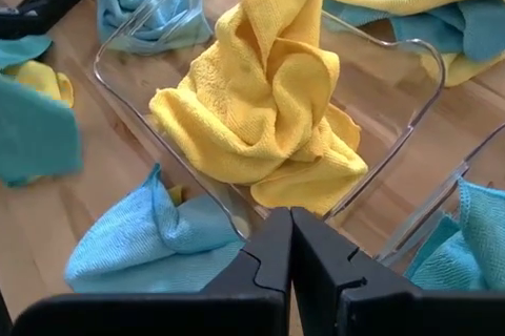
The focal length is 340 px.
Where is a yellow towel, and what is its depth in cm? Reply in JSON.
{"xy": [256, 126], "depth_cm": 25.7}
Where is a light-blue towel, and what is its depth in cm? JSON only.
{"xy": [472, 26], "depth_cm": 26.9}
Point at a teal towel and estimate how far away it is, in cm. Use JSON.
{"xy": [0, 129], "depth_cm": 40.6}
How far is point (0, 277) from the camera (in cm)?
39.1
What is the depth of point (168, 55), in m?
0.43
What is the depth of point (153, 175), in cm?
35.9
